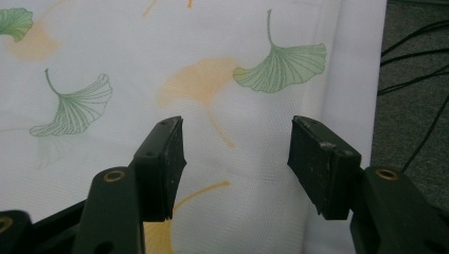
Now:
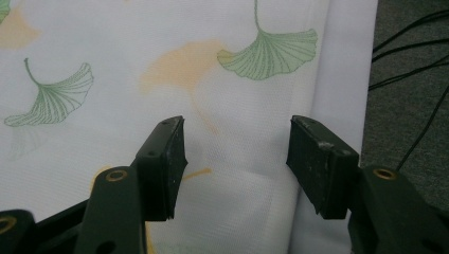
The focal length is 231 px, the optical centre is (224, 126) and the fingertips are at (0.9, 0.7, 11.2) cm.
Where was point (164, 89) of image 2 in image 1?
[181, 102]
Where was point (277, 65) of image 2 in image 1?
[290, 76]
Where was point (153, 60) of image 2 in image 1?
[169, 74]
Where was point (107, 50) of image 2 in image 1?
[124, 62]
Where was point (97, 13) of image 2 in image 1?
[115, 26]
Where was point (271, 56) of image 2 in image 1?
[284, 68]
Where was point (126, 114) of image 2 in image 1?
[144, 126]
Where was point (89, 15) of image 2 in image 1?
[106, 28]
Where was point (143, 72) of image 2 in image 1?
[160, 85]
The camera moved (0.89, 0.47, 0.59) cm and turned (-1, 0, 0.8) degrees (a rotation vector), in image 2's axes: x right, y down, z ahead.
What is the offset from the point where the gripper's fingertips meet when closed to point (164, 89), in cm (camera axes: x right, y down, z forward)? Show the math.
Match in image 1: (181, 102)
Lens distortion: small
With the camera's turn undone = (181, 102) rotated by (1, 0, -0.8) degrees = (181, 99)
Disparity in x = 181 − 164 = 17 px
Pixels from centre = 181 − 224 = -43 px
Depth = (focal length × move right − pixels from centre × move ahead) ÷ disparity = (231 × 0.89 − (-43) × 0.59) ÷ 17 = (205.59 − (-25.37)) ÷ 17 = 230.96 ÷ 17 = 13.6 cm
Right of the camera = (x − centre x) × depth ÷ focal length = (164 − 224) × 13.6 ÷ 231 = -3.5 cm
Down from the camera = (y − centre y) × depth ÷ focal length = (89 − 126) × 13.6 ÷ 231 = -2.2 cm
From the fingertips = (right, down, depth) − fingertips = (-3.5, -2.2, 13.6) − (0.9, 0.7, 11.2) = (-4.4, -2.9, 2.4) cm
If I closed now, would that point be between the fingertips? no
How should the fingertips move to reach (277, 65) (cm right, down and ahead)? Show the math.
Match in image 1: (290, 76)
Lens distortion: small
With the camera's turn undone = (290, 76) rotated by (1, 0, -0.8) degrees = (290, 71)
Disparity in x = 290 − 277 = 13 px
Pixels from centre = 290 − 224 = 66 px
Depth = (focal length × move right − pixels from centre × move ahead) ÷ disparity = (231 × 0.89 − 66 × 0.59) ÷ 13 = (205.59 − 38.94) ÷ 13 = 166.65 ÷ 13 = 12.8 cm
Right of the camera = (x − centre x) × depth ÷ focal length = (277 − 224) × 12.8 ÷ 231 = 2.9 cm
Down from the camera = (y − centre y) × depth ÷ focal length = (65 − 126) × 12.8 ÷ 231 = -3.4 cm
From the fingertips = (right, down, depth) − fingertips = (2.9, -3.4, 12.8) − (0.9, 0.7, 11.2) = (2.0, -4.1, 1.6) cm
If I closed now, would that point be between the fingertips? no
